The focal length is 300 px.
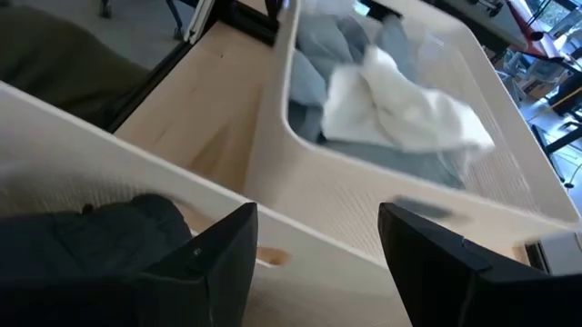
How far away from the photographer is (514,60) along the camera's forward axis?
9.577 feet

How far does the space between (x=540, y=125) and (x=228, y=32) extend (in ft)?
11.749

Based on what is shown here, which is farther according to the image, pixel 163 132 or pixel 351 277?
pixel 163 132

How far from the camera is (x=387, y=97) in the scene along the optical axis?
286mm

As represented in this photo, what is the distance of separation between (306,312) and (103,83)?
44.9 cm

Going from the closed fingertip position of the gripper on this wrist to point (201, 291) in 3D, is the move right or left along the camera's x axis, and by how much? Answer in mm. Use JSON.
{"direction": "left", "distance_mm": 29}

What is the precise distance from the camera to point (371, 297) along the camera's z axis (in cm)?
18.5

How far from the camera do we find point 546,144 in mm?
2883

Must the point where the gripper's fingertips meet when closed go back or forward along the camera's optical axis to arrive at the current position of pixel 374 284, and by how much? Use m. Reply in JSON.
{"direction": "forward", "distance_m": 0.065}

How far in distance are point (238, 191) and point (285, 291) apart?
23.2 cm

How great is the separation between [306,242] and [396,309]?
0.080 m

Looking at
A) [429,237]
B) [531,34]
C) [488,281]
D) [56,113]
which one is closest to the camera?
[488,281]

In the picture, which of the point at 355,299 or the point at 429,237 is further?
the point at 355,299

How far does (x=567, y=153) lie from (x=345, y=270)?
3872 millimetres

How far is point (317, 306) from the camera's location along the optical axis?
210mm

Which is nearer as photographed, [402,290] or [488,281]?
[488,281]

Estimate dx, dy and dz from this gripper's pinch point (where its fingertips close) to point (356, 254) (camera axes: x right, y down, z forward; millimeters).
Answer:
(21, 30, 49)

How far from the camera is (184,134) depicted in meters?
0.438

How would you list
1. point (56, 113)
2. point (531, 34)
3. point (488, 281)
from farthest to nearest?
point (531, 34)
point (56, 113)
point (488, 281)

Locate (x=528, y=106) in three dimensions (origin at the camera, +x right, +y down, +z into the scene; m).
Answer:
(2.526, -0.621, 3.181)

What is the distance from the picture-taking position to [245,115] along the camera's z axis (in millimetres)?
510

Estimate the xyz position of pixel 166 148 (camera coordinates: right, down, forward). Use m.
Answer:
(-0.182, -0.021, 0.414)

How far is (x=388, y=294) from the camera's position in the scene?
17.7cm

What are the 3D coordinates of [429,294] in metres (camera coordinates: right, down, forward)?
(0.034, 0.033, 0.075)

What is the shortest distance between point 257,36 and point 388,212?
647 mm

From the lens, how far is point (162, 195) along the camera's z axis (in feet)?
0.560

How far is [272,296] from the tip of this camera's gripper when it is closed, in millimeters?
135
